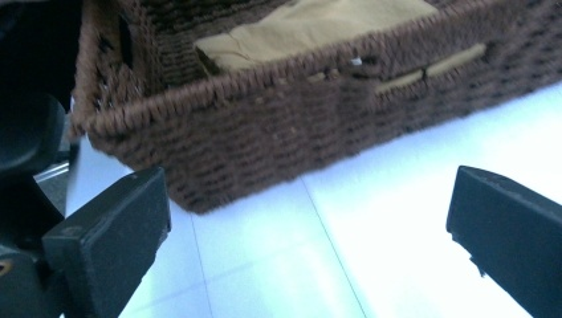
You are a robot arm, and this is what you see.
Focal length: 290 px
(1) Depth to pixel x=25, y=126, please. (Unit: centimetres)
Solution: 23.1 cm
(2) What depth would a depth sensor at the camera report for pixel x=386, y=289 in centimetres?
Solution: 18.2 cm
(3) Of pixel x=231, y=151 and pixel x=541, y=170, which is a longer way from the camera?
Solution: pixel x=541, y=170
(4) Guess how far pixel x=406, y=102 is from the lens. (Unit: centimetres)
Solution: 19.7 cm
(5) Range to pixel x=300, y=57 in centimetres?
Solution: 13.5 cm
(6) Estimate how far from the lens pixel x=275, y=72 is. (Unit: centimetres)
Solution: 13.3 cm
